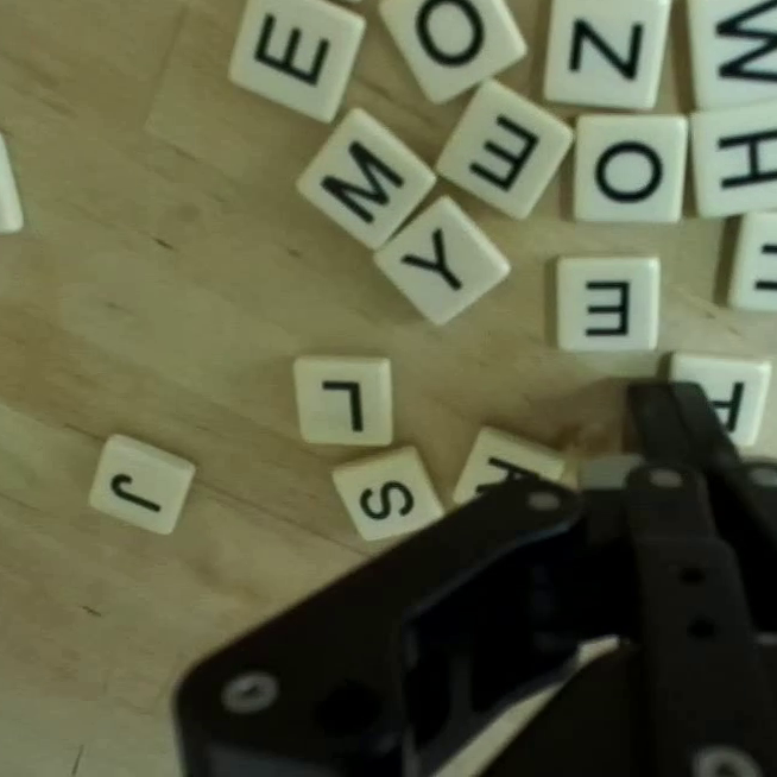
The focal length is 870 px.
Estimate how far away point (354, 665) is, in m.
0.089
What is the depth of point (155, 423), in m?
0.183
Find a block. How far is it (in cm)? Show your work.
Pixel: (446, 14)
Opposite edges: (402, 54), (502, 0)
Span in the image = √((502 − 402)² + (54 − 0)²) = 114 px
Actual span ≈ 1.9 cm
Distance from the camera = focal length × actual span ÷ span in the image = 870 × 1.9 ÷ 114 = 14.5 cm
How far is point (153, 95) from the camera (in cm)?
15.3
